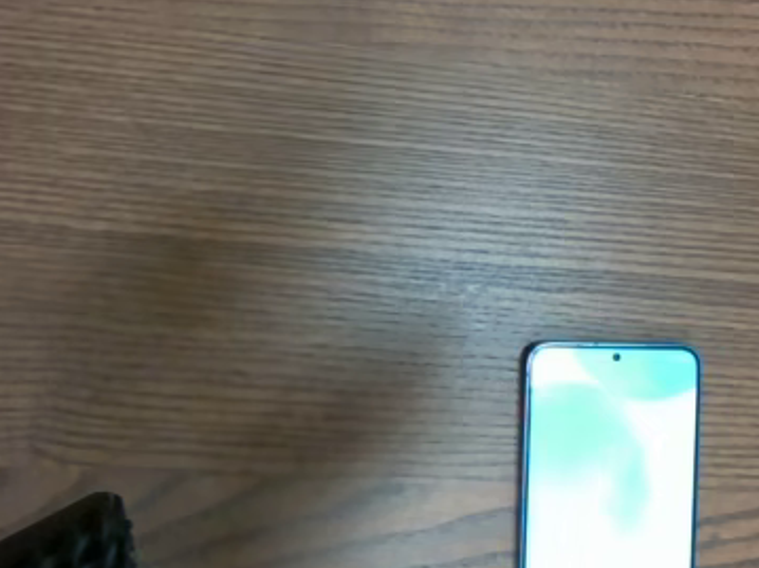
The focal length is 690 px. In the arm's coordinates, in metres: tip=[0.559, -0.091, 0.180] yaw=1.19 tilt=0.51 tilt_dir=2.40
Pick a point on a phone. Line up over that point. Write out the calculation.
Phone: pixel (612, 391)
Spot straight below the gripper: (372, 380)
Gap right in the picture ≈ 0.095 m
Gap up in the picture ≈ -0.004 m
Picture right, in the arm's axes = (cos(yaw), sin(yaw)) = (cos(1.19), sin(1.19)) = (0.372, 0.928)
Picture up, in the arm's axes = (-sin(yaw), cos(yaw)) = (-0.928, 0.372)
Move = gap right × picture right + gap up × picture up = 0.095 × (0.372, 0.928) + (-0.004) × (-0.928, 0.372) = (0.039, 0.087) m
Goal = tip + move = (0.559, -0.091) + (0.039, 0.087) = (0.598, -0.004) m
Distance to move = √(0.039² + 0.087²) = 0.095 m
Lined up before the move (within 0.02 m)? 0.095 ≥ 0.02, so no
